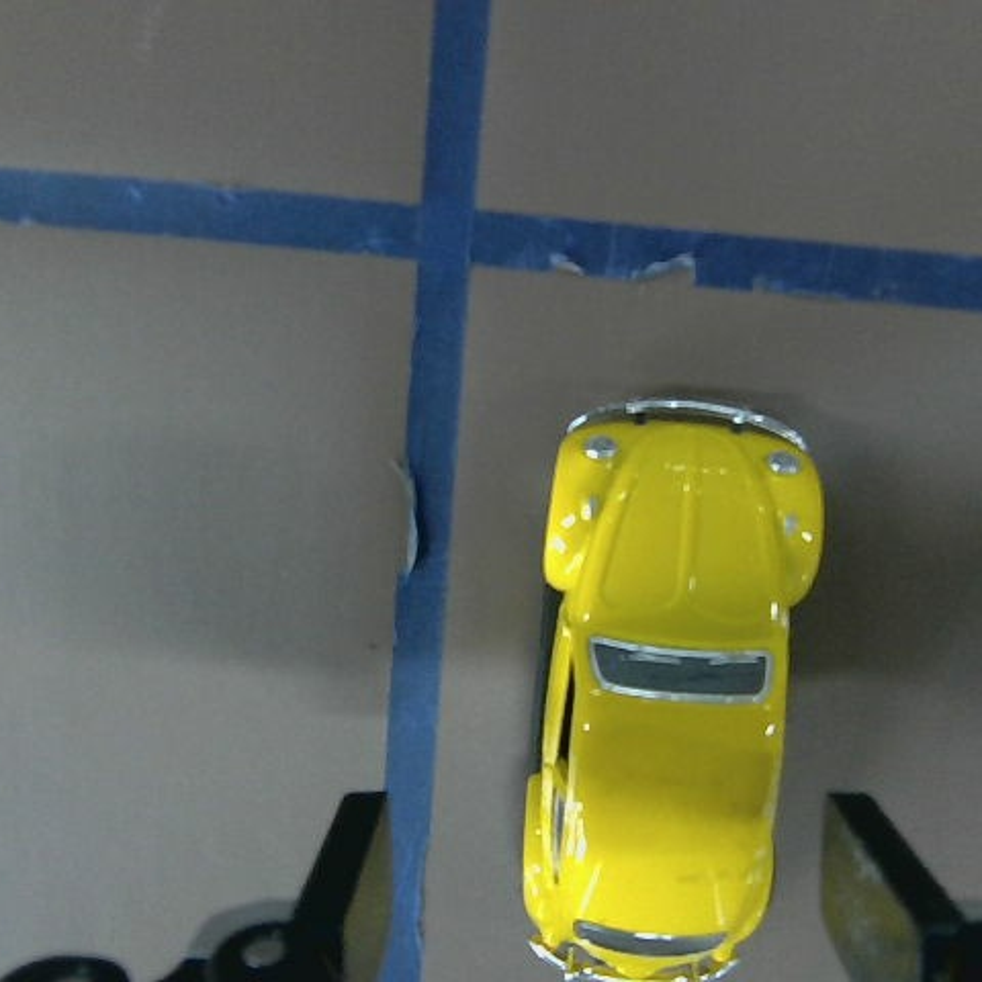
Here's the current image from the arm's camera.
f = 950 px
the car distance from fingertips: 5.5 centimetres
